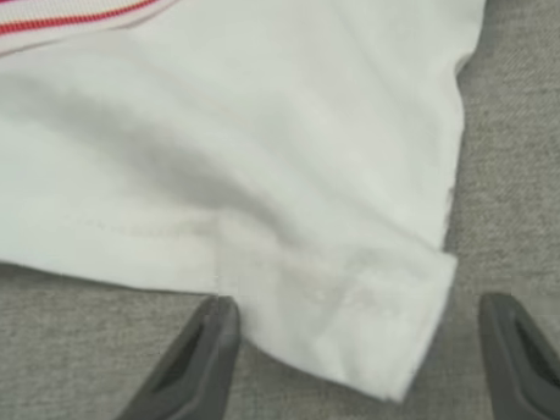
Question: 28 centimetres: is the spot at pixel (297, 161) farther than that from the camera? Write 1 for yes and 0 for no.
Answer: 0

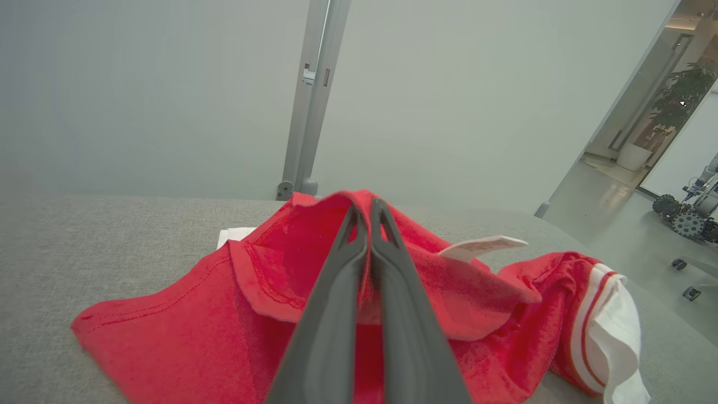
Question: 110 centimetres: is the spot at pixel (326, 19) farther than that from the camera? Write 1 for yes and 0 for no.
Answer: 0

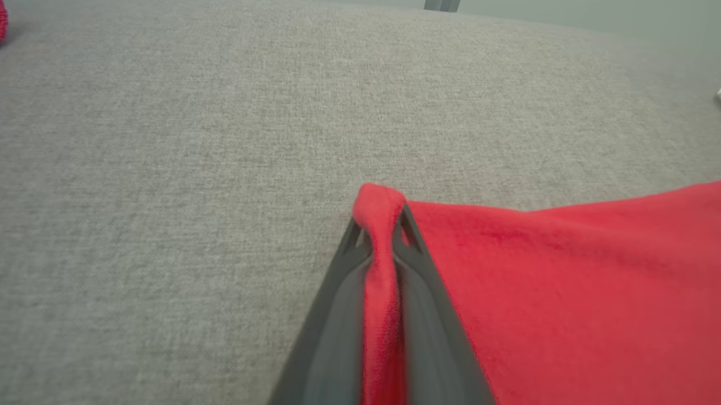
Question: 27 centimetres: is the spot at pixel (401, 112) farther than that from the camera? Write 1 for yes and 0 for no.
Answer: 0

